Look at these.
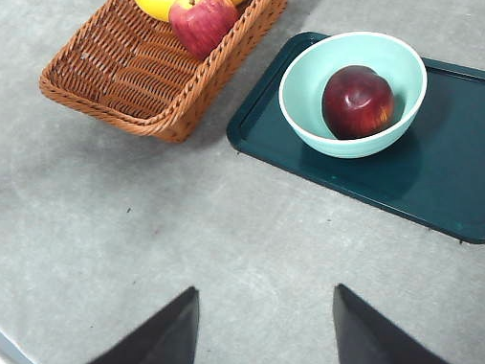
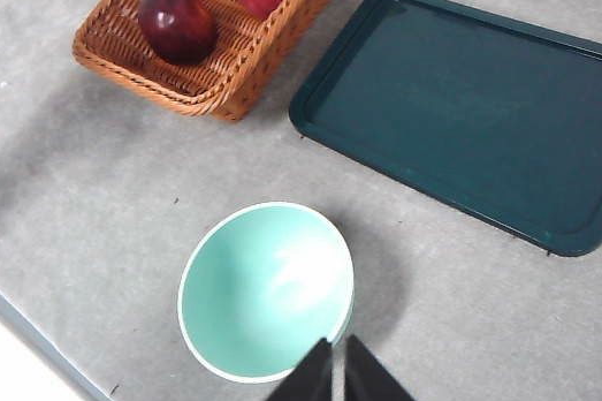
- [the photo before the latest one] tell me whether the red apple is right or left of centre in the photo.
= right
